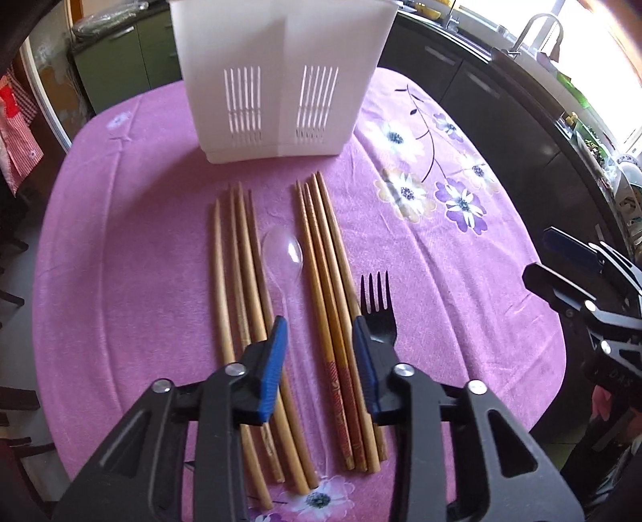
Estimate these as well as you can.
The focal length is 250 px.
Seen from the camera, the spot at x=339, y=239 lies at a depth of 0.187 metres.
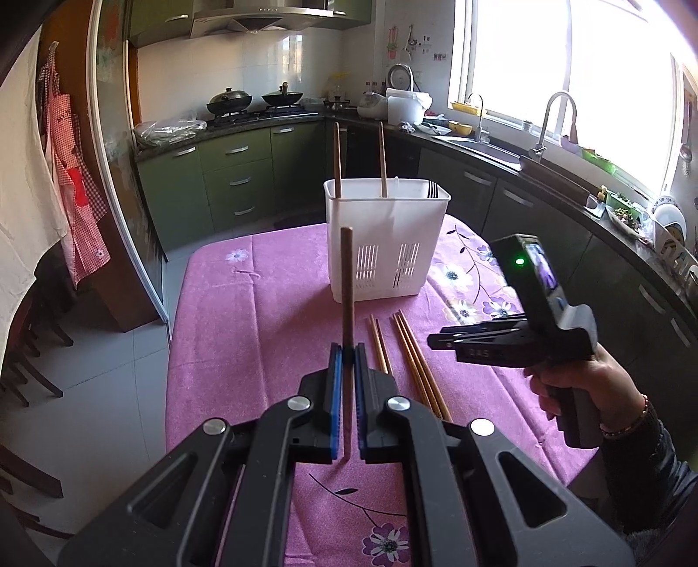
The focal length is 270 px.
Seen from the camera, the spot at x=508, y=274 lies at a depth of 0.193 metres.
